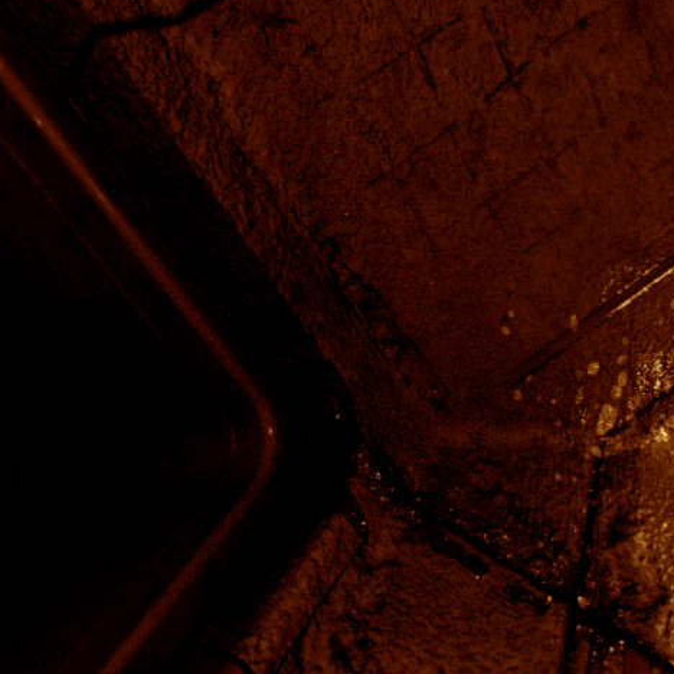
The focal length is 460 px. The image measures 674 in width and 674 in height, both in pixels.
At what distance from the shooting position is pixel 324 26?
591mm

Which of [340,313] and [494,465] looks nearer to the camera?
[340,313]

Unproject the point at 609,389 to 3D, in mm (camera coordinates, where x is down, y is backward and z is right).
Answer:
(93, -768, 478)

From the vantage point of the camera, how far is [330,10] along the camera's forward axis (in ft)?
1.93

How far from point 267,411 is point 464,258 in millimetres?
362

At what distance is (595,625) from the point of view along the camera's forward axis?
1.82 feet

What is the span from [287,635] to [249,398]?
29 centimetres

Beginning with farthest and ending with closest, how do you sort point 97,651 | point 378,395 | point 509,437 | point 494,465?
point 509,437
point 494,465
point 378,395
point 97,651

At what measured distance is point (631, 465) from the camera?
2.47ft

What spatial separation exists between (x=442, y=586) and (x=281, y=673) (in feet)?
0.70

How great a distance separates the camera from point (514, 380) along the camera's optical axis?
730mm

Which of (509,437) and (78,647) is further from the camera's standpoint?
(509,437)

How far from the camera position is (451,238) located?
67 cm

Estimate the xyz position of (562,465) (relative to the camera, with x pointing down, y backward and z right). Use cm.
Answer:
(21, -72, 37)

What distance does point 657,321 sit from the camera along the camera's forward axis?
76cm

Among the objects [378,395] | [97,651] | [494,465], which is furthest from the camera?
[494,465]

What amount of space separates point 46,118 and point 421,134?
0.45 metres

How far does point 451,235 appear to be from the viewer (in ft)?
2.19

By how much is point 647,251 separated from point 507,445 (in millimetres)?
396

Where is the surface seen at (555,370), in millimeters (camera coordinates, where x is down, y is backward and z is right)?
(58, -741, 366)

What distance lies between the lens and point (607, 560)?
2.04 feet

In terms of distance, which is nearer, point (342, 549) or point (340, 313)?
point (342, 549)

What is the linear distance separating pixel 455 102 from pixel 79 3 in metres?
0.44
